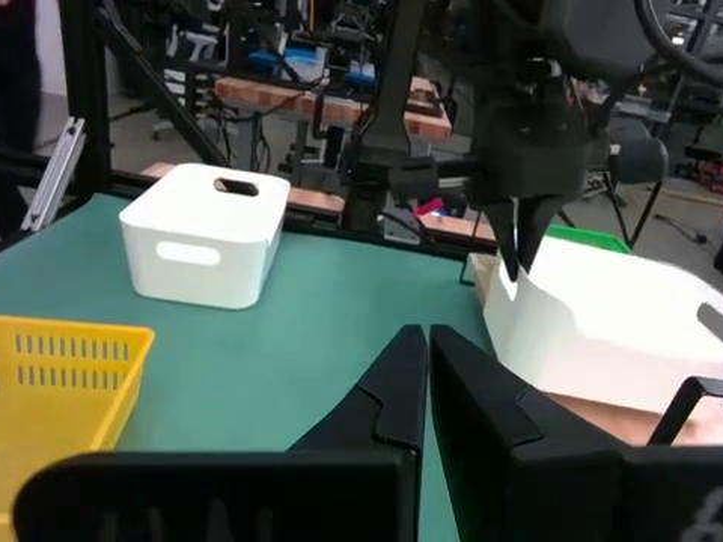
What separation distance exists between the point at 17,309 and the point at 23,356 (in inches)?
4.60

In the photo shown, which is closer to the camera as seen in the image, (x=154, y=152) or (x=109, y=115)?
(x=109, y=115)

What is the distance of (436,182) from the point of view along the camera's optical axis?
320 mm

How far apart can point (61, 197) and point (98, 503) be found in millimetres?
680

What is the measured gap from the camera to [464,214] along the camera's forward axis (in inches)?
30.08

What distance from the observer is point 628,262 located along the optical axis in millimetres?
484

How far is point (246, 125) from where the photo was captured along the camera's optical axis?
173.4cm

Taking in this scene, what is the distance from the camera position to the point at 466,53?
30.1 cm

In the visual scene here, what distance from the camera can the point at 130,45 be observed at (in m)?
0.582

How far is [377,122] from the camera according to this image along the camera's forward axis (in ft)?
1.914

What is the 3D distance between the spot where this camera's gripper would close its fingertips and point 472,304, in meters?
0.470

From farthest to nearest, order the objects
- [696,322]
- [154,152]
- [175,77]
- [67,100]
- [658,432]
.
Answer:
[154,152], [175,77], [67,100], [696,322], [658,432]

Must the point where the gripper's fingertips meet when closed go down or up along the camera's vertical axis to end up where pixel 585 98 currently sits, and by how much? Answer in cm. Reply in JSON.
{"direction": "up", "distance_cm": 11.0}

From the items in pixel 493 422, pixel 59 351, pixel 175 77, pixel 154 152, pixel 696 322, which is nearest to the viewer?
pixel 493 422

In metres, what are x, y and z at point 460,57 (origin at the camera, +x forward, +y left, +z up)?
(0.305, -0.063, 0.135)

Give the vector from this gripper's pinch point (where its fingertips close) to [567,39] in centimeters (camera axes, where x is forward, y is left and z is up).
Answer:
(11.4, -8.0, 12.6)

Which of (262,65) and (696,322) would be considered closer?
(696,322)

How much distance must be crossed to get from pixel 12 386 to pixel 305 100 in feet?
4.516

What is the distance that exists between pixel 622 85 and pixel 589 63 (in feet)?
0.072

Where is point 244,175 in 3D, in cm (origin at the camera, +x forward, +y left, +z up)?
(62.4, 14.6, 12.0)

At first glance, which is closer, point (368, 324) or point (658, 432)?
point (658, 432)

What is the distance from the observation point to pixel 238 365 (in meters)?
0.419

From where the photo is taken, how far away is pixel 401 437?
0.201ft

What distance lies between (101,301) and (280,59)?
1.508m

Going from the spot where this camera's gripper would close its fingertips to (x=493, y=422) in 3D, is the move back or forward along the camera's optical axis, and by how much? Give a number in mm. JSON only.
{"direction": "back", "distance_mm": 43}

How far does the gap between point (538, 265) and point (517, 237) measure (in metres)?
0.161

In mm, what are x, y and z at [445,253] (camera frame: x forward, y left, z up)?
(660, -114, 24)
